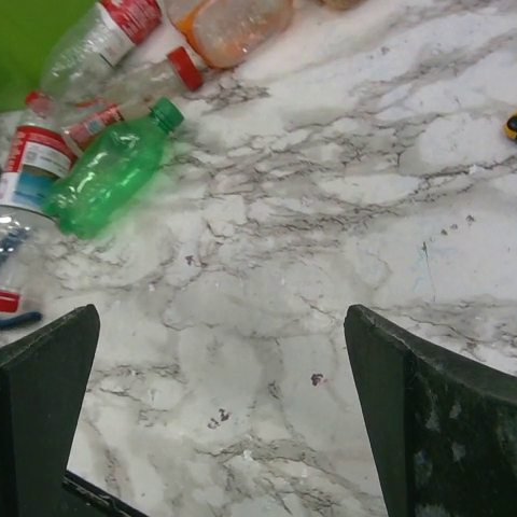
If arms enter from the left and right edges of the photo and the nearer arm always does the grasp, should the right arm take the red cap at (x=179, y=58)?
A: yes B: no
B: no
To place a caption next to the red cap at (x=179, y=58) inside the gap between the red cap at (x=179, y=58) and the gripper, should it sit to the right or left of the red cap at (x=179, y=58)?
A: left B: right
B: right
